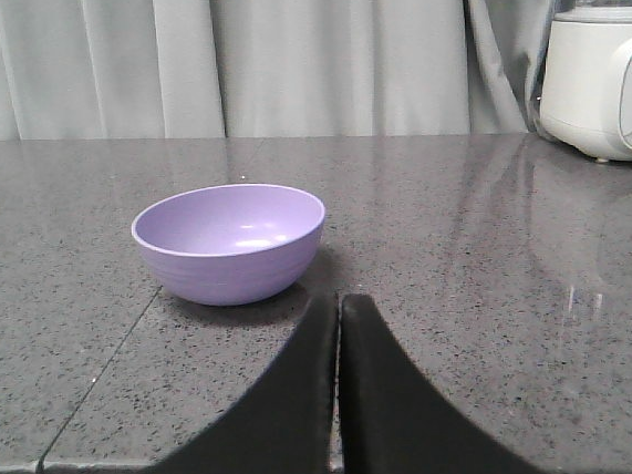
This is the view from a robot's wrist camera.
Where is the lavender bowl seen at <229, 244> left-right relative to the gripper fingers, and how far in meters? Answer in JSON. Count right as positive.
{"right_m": -0.086}
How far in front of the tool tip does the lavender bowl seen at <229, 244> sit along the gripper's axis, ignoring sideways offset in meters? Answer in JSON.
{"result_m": 0.297}
